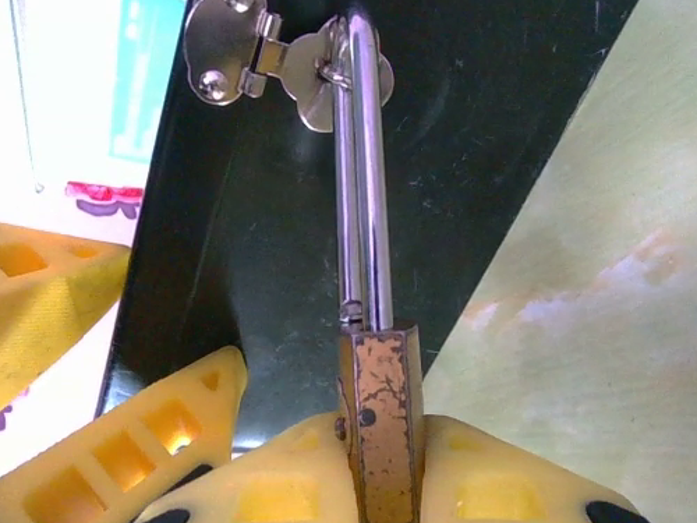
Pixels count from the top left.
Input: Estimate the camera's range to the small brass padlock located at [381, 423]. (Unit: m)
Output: 0.08 metres.
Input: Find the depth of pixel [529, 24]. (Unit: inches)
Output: Depth: 4 inches.
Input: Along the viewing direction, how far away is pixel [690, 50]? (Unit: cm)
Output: It's 10 centimetres away.
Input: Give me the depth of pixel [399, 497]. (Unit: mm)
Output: About 78 millimetres from the camera.
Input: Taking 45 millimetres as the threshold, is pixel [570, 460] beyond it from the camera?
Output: Yes
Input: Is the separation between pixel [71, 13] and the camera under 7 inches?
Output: No
